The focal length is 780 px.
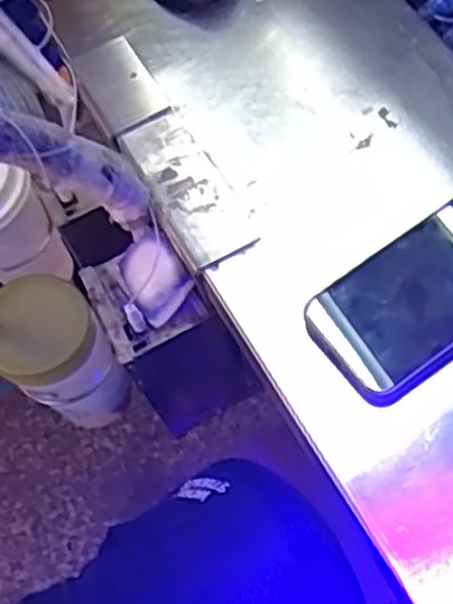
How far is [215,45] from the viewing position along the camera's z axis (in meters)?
0.63

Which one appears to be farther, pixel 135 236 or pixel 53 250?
pixel 53 250

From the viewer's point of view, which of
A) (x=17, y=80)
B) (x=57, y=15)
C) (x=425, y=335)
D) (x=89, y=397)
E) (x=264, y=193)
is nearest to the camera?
(x=425, y=335)

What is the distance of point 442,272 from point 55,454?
1.00m

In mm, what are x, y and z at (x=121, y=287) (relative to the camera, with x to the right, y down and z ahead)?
(-75, -9, 583)

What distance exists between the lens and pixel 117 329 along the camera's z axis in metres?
0.57

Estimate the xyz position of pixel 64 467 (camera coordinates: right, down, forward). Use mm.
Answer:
(-266, 279, 1321)

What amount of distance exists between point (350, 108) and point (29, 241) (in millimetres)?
276

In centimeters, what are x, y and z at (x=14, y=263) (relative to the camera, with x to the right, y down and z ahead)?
(-17.3, -3.0, 67.2)

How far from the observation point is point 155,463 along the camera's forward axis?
50.41 inches

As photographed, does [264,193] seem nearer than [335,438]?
Yes

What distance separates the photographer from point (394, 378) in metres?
0.44

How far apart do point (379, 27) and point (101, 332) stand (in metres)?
0.32

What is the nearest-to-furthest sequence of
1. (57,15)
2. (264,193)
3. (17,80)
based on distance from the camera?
(264,193)
(57,15)
(17,80)

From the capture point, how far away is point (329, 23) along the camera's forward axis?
62.3cm

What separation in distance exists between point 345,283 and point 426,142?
5.24 inches

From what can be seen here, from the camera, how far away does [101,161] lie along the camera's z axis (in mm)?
501

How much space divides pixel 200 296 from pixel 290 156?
0.386ft

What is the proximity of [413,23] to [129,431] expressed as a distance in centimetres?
90.3

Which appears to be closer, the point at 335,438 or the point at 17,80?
the point at 335,438

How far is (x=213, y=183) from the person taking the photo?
1.796 feet

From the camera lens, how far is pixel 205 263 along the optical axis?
1.687ft

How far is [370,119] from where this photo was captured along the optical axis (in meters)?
0.56
